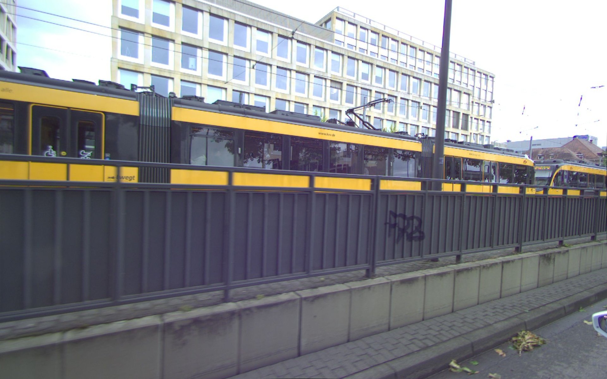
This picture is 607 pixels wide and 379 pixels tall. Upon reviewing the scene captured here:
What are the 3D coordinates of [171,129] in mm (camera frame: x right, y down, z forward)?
(-4000, -1797, 9286)

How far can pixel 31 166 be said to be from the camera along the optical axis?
761cm

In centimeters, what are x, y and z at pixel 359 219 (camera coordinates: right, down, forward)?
(51, 26, 294)

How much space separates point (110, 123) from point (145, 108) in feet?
3.41

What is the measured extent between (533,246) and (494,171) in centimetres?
1591

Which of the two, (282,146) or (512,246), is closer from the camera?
(512,246)

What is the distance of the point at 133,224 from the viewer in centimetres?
193

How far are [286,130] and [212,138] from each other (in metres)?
2.75

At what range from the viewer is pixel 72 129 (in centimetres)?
805

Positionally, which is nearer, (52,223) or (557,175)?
(52,223)

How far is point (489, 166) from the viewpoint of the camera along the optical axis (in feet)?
61.0

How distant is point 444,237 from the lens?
3.63m

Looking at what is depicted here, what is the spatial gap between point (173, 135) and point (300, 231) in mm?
7977

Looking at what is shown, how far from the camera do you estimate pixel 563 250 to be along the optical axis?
5068 mm

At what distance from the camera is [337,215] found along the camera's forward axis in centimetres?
278

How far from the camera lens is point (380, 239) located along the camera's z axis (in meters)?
3.06

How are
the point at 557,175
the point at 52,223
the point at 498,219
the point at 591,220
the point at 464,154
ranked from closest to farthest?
the point at 52,223 < the point at 498,219 < the point at 591,220 < the point at 464,154 < the point at 557,175

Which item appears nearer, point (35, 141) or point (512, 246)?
point (512, 246)

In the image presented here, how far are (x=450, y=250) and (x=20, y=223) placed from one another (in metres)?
3.83

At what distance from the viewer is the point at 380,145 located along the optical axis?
538 inches

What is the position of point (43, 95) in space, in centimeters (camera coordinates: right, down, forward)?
(-650, -229, 771)

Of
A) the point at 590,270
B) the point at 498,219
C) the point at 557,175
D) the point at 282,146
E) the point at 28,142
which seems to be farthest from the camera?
the point at 557,175

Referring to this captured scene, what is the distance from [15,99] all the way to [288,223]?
28.4 ft
